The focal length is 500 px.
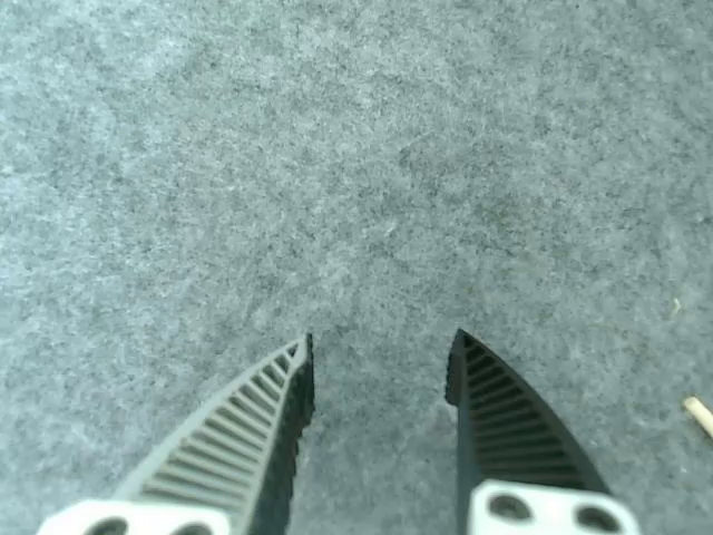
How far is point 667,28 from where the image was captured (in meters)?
0.186

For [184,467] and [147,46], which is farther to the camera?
[147,46]

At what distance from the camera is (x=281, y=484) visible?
0.095m

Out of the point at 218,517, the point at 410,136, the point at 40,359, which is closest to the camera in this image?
the point at 218,517

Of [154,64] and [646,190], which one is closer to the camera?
[154,64]

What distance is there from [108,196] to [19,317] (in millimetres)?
39

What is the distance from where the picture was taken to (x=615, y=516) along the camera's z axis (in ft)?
0.234

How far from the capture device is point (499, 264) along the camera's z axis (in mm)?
160

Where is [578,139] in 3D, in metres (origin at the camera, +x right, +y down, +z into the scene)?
(0.076, -0.044, 0.172)

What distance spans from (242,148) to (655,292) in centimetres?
14.3

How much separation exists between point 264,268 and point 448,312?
5.7 cm

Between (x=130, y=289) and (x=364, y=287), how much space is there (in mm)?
65

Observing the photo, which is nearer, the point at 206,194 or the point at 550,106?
the point at 206,194

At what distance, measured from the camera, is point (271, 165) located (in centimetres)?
14.9

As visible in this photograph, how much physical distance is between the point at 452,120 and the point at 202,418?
11.8 cm

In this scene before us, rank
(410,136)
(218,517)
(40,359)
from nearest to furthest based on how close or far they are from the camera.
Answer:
(218,517), (40,359), (410,136)

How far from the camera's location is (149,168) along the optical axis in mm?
143

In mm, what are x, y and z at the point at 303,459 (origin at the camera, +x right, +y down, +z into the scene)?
(-14, 53, 141)

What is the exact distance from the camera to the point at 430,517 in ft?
0.478

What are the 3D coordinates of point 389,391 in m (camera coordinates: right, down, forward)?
(0.010, 0.036, 0.148)

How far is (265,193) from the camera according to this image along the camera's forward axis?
0.486 feet

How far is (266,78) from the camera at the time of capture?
0.153 metres

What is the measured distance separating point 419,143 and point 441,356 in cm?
6.7
